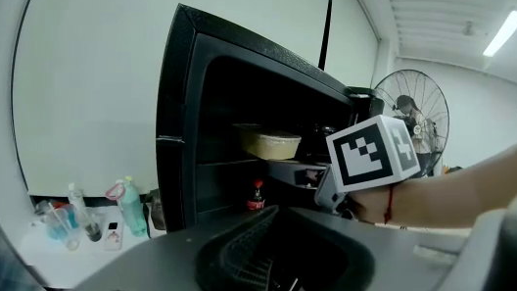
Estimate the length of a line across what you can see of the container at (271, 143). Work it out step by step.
True size ≈ 12.6 cm
Edge pixels: (239, 136), (296, 151)
Size in the image = √((296 - 239)² + (151 - 136)²) = 59 px
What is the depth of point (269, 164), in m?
0.230
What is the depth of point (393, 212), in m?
0.114
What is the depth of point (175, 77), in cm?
9.9
